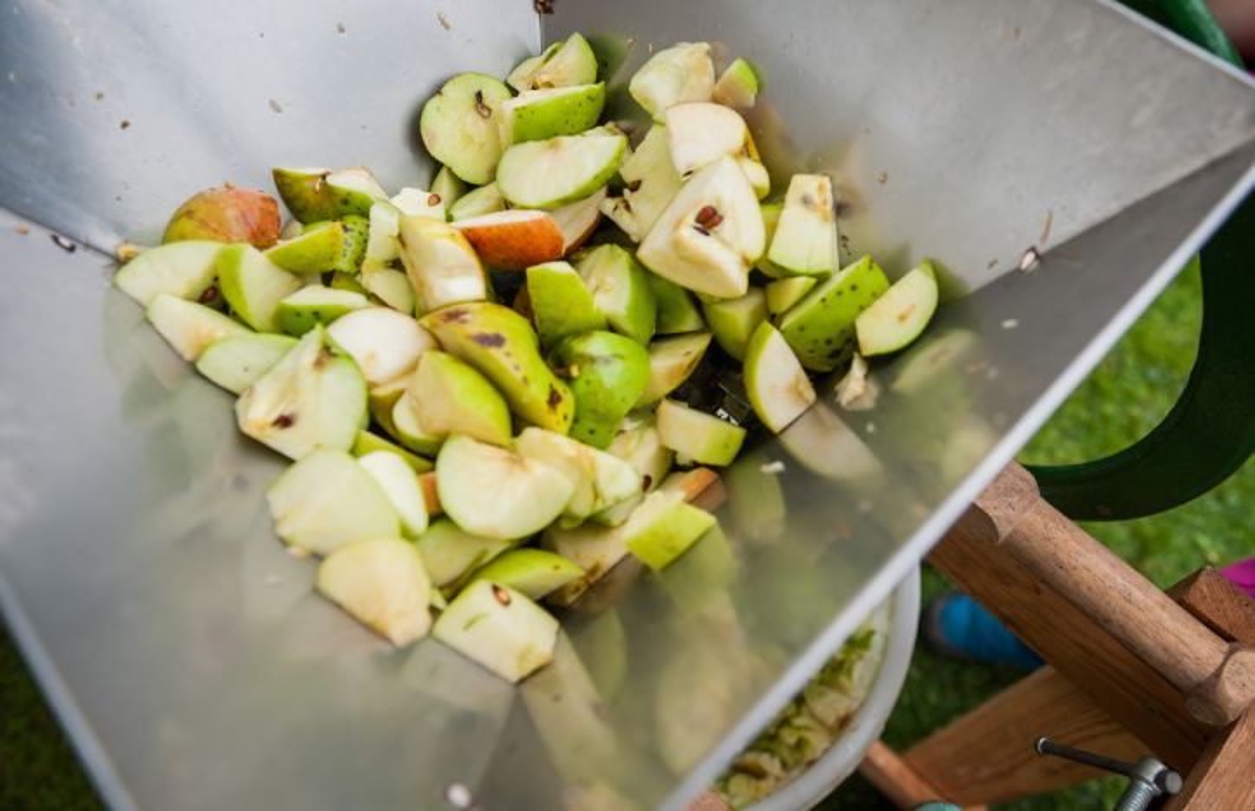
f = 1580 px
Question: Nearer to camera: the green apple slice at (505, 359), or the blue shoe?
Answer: green apple slice

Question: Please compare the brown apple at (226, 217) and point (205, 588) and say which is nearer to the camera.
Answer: point (205, 588)

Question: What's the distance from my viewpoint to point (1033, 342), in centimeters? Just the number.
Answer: 68.3

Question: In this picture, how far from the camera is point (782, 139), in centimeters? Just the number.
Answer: 80.6

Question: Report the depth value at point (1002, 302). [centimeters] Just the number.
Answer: 71.5

